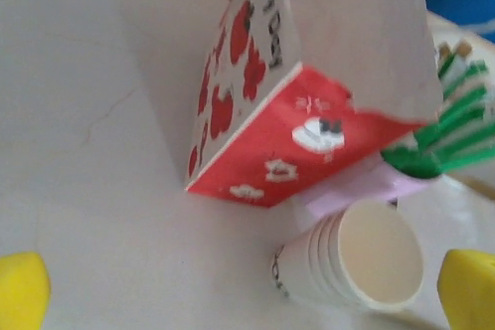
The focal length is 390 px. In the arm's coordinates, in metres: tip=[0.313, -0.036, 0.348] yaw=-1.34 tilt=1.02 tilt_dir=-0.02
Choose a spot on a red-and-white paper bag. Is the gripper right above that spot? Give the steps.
Red-and-white paper bag: pixel (294, 126)
Going straight down, the gripper lands at: (108, 327)
Error right in the picture ≈ 0.096 m
Error up in the picture ≈ 0.128 m
Picture right, in the arm's axes = (cos(yaw), sin(yaw)) = (cos(-1.34), sin(-1.34)) = (0.229, -0.973)
Picture up, in the arm's axes = (-sin(yaw), cos(yaw)) = (0.973, 0.229)
Move = error right * picture right + error up * picture up = 0.096 * (0.229, -0.973) + 0.128 * (0.973, 0.229) = (0.147, -0.064) m
Target = tip + move = (0.313, -0.036) + (0.147, -0.064) = (0.460, -0.100) m
Length of the move = sqrt(0.147^2 + (-0.064)^2) = 0.160 m
Lined up (within 0.02 m)? 0.160 >= 0.02, so no
